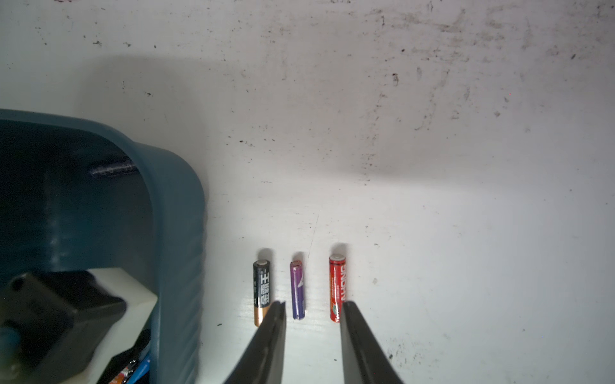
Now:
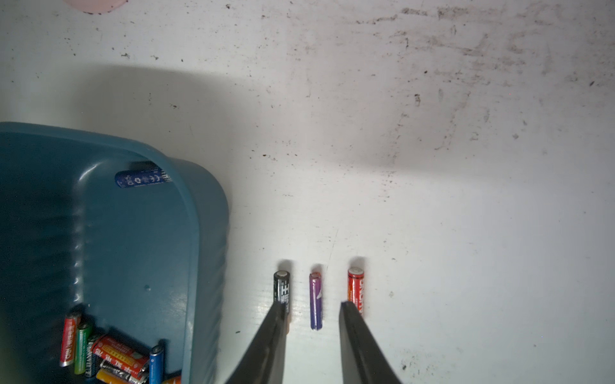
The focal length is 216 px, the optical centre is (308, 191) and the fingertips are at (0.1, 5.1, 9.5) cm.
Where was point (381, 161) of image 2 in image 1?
[360, 144]
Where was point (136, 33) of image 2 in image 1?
[107, 20]
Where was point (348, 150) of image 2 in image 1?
[326, 133]
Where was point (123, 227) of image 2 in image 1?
[98, 219]
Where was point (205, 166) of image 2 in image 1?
[180, 154]
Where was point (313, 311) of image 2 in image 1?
[295, 301]
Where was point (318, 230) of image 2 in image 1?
[298, 217]
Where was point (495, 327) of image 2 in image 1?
[483, 312]
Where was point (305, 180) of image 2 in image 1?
[283, 165]
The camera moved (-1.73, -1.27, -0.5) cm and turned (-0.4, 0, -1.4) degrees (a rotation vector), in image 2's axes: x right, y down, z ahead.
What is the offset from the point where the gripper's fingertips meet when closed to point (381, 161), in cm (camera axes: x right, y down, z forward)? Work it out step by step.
Same point in image 1: (360, 144)
Lens distortion: small
Without the rotation = (360, 144) rotated by (0.4, 0, 1.4) degrees = (361, 144)
Shift in x = 361 - 381 = -20 px
Pixels from centre = 361 - 308 = 53 px
Depth = (focal length * move right - pixels from centre * move ahead) / shift = (216 * (-1.73) - 53 * (-0.5)) / (-20) = (-373.68 - (-26.5)) / (-20) = -347.18 / (-20) = 17.4 cm
Right of the camera: about 5.9 cm
Down from the camera: about -2.2 cm
Offset = (right, down, depth) - fingertips = (5.9, -2.2, 17.4) - (0.1, 5.1, 9.5) = (5.8, -7.3, 7.9) cm
Between the fingers? no
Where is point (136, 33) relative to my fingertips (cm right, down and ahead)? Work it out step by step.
Same point in image 1: (107, 20)
Lens distortion: small
Without the rotation = (107, 20) rotated by (0.4, 0, 1.4) degrees = (110, 13)
Shift in x = 110 - 136 = -26 px
Pixels from centre = 110 - 308 = -198 px
Depth = (focal length * move right - pixels from centre * move ahead) / shift = (216 * (-1.73) - (-198) * (-0.5)) / (-26) = (-373.68 - 99) / (-26) = -472.68 / (-26) = 18.2 cm
Right of the camera: about -14.5 cm
Down from the camera: about -12.4 cm
Offset = (right, down, depth) - fingertips = (-14.5, -12.4, 18.2) - (0.1, 5.1, 9.5) = (-14.6, -17.5, 8.7) cm
Between the fingers? no
